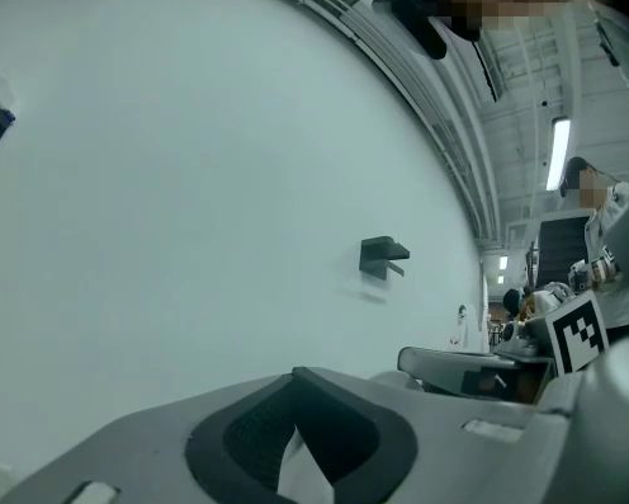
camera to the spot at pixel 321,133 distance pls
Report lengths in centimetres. About 57.6 centimetres
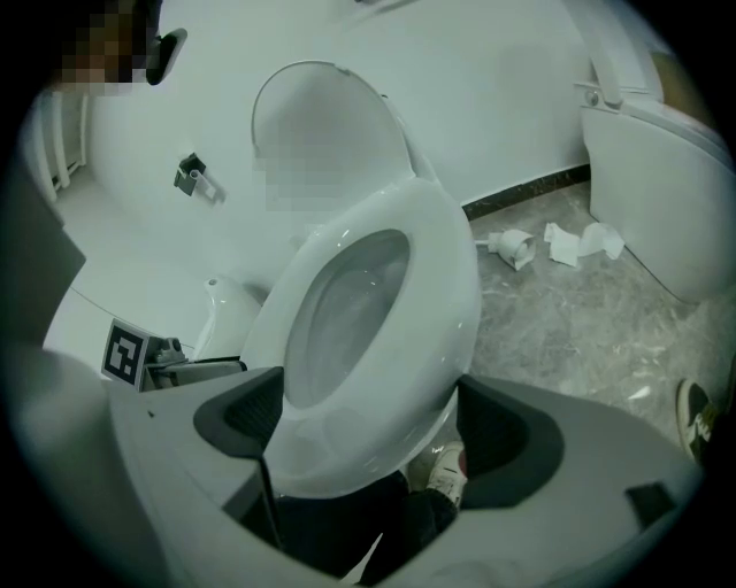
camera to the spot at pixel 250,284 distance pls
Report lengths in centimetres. About 125.1 centimetres
